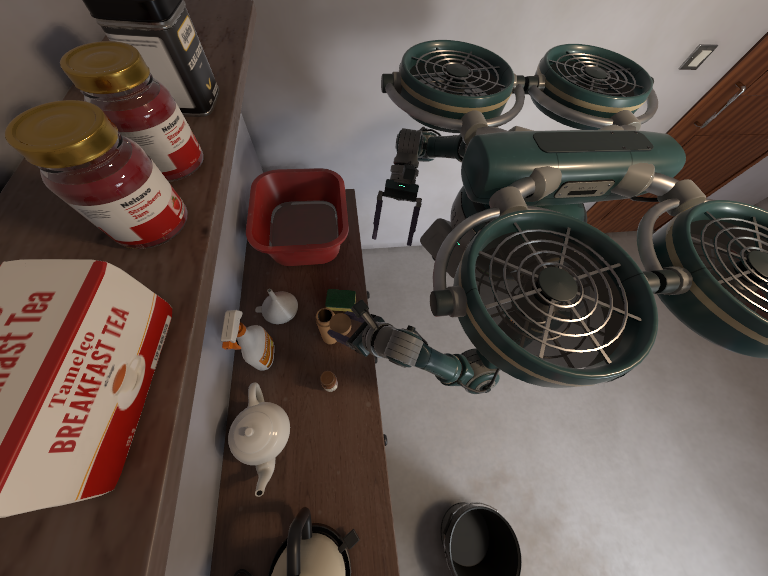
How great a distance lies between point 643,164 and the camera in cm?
47.5

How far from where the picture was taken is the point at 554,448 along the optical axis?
59.89 inches

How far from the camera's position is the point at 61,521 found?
182mm

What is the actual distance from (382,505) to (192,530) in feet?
1.356

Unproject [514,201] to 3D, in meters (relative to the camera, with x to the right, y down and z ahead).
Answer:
(0.194, -0.129, 0.420)

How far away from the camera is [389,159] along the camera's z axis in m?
1.394

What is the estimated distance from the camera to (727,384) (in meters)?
1.763

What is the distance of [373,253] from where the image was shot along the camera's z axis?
6.639 feet

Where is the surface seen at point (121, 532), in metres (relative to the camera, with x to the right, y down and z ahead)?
(-0.169, 0.158, 0.182)

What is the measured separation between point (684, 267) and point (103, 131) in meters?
0.653

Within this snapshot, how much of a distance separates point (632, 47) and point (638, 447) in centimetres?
192.1

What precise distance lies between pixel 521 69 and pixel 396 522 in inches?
79.97

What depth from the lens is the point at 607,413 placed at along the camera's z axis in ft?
5.338

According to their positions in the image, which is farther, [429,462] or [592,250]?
[429,462]

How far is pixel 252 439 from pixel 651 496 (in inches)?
78.71

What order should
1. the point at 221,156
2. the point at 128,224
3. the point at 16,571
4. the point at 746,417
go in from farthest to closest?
the point at 746,417
the point at 221,156
the point at 128,224
the point at 16,571

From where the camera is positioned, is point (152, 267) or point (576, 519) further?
point (576, 519)

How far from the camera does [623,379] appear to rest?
68.04 inches

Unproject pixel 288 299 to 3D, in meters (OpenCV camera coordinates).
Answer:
(-0.308, 0.037, 0.908)

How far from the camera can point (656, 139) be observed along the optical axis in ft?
1.631

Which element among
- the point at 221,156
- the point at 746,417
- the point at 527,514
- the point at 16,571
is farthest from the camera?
the point at 746,417

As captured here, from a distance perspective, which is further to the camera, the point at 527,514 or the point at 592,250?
the point at 527,514

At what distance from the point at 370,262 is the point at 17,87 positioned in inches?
66.65
